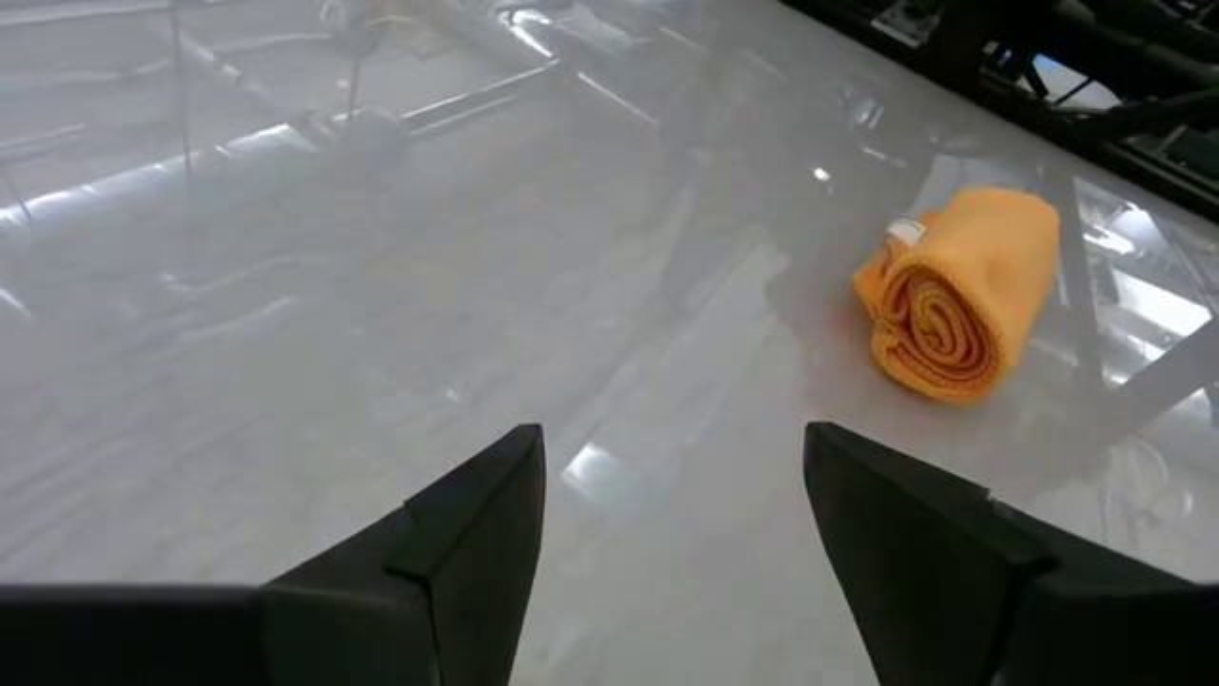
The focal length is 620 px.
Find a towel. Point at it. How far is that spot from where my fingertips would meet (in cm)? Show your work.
Where the fingertips would meet: at (672, 456), depth ~ 11.0 cm
Towel: at (955, 279), depth ~ 22.7 cm
Ahead = object depth - fingertip depth = 22.7 - 11.0 = 11.7 cm
Right of the fingertips ~ 11.6 cm
Down from the fingertips ~ -4.5 cm
Distance = sqrt(ahead**2 + right**2 + down**2) = sqrt(11.7**2 + 11.6**2 + (-4.5)**2) = 17.1 cm
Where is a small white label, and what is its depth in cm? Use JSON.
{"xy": [903, 229], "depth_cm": 26.3}
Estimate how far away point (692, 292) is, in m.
0.248
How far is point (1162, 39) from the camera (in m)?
0.783
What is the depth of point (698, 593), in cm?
16.2
